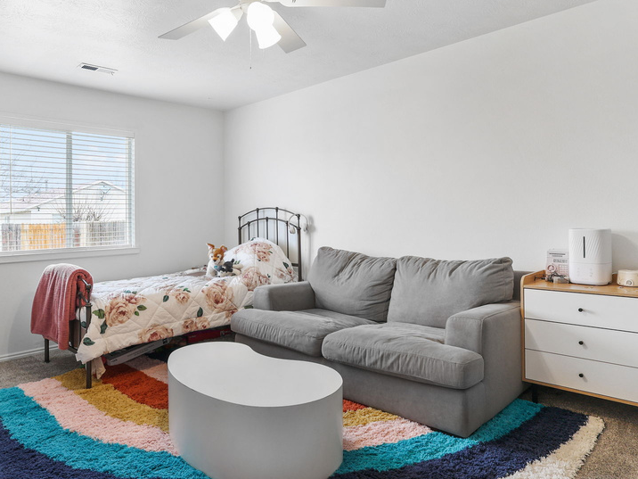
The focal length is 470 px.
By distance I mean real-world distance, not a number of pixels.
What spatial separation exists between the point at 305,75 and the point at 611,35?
2.25 meters

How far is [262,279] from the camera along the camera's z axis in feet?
13.7

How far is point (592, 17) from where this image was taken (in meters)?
2.94

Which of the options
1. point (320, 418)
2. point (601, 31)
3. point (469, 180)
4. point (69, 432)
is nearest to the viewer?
point (320, 418)

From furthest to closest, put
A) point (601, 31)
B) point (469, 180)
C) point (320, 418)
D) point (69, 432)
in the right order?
point (469, 180) > point (601, 31) > point (69, 432) > point (320, 418)

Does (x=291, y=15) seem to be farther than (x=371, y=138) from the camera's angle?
No

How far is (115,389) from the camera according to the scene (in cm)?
308

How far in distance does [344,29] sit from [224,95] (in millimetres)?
1913

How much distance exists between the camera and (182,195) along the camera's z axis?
16.4 ft

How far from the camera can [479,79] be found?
3409mm

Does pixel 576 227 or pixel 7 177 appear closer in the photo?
pixel 576 227

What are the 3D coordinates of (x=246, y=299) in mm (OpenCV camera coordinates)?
(-632, 509, 4008)

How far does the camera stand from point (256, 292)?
3739mm

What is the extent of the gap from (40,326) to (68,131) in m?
1.79

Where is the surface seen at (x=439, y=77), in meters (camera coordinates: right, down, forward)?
(0.91, -1.24, 3.60)

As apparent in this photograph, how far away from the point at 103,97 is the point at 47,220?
129 cm

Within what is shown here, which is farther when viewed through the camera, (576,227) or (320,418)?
(576,227)

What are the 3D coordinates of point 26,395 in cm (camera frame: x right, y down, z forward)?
(-191, 102, 296)

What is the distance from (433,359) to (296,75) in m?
2.75

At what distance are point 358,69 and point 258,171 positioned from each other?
5.26 ft

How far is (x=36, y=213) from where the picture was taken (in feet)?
13.0

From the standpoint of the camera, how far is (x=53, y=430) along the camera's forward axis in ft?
8.11

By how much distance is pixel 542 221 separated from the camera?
320cm
